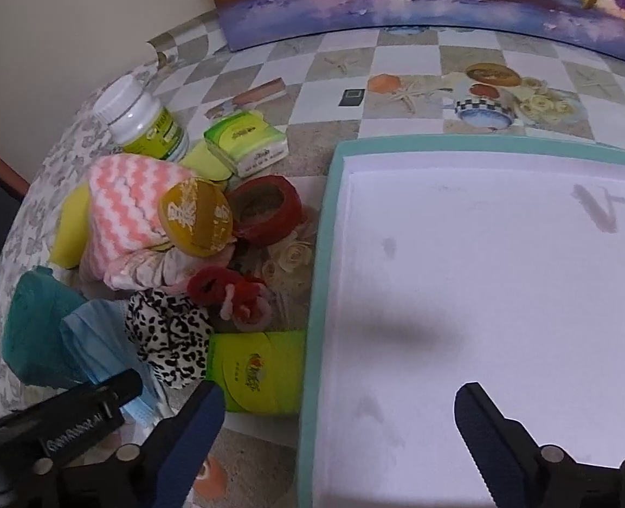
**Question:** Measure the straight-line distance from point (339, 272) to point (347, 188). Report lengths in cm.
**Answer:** 6.1 cm

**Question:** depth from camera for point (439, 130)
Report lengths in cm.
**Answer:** 23.0 cm

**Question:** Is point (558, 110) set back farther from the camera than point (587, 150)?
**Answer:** yes

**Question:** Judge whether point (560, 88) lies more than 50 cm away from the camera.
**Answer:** no

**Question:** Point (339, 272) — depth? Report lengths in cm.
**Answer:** 19.9 cm

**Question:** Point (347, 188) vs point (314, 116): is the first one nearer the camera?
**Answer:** yes

